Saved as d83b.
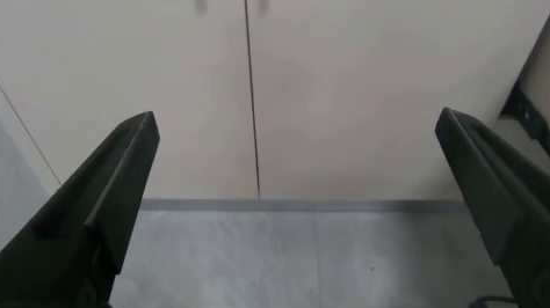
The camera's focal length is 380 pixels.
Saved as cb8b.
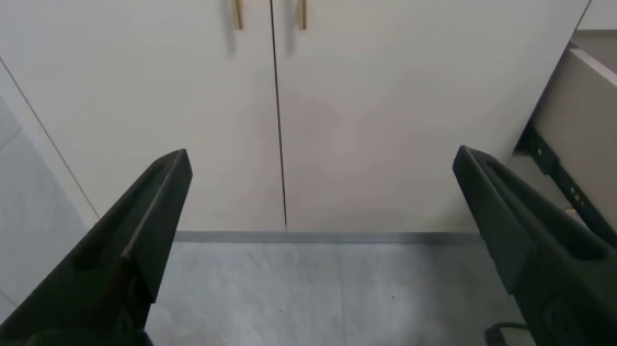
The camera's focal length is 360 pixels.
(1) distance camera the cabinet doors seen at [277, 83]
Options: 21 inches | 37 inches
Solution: 21 inches
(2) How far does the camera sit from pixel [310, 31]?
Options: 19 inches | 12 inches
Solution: 19 inches
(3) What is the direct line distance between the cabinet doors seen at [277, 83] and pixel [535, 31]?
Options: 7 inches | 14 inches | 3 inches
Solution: 14 inches
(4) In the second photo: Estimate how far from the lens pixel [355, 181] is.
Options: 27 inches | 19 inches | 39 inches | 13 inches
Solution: 27 inches
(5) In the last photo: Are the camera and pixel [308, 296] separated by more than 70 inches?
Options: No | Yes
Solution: No
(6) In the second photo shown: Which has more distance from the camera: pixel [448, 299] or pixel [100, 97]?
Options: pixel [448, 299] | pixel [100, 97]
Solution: pixel [448, 299]
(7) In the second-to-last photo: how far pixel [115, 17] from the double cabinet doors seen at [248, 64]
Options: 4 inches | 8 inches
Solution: 8 inches
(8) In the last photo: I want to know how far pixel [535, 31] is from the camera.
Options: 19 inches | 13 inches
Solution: 19 inches
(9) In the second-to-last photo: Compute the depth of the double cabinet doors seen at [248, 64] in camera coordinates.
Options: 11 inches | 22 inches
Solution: 22 inches
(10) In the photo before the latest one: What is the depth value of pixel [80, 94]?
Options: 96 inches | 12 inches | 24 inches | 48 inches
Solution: 24 inches
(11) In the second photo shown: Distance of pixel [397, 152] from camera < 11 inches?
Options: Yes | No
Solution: No
